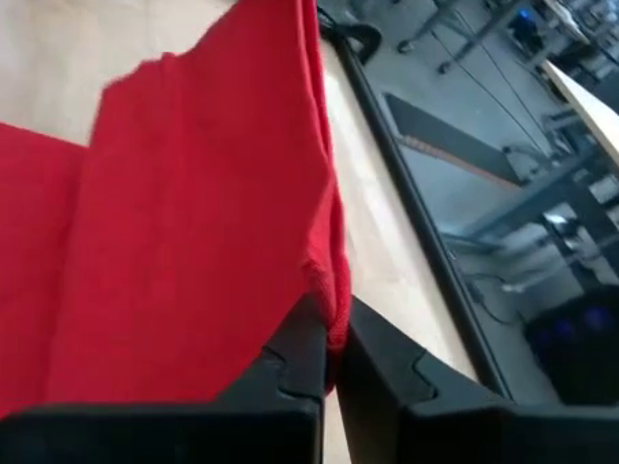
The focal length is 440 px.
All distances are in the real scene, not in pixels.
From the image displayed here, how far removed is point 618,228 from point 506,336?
2.671 ft

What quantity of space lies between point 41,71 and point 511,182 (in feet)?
11.817

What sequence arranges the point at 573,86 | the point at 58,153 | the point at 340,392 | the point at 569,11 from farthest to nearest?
1. the point at 569,11
2. the point at 573,86
3. the point at 58,153
4. the point at 340,392

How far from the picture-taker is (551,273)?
2585 millimetres

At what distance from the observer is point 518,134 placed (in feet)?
13.552

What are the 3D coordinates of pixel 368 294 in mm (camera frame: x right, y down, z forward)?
(54, 58, 419)

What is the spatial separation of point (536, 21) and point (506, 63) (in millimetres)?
449

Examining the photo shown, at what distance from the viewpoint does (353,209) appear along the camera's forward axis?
1.575ft

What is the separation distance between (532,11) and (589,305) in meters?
3.584

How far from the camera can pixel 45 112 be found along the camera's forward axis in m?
0.307

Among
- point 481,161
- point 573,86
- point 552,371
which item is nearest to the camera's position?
point 573,86

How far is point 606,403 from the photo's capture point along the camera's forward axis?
81.79 inches

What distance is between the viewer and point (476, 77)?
4.388m

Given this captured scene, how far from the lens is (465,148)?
3.294m

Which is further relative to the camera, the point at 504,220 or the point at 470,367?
the point at 504,220

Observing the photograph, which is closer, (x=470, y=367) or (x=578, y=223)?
(x=470, y=367)

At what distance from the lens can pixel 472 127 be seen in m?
3.590

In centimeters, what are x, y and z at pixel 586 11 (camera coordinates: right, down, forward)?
(255.2, -203.5, 419.9)

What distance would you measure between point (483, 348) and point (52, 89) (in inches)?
17.90

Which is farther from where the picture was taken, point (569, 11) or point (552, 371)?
point (569, 11)

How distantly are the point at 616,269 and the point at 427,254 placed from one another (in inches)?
87.62

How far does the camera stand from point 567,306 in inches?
88.41

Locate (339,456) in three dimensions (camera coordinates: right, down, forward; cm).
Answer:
(2.0, 15.6, 30.6)
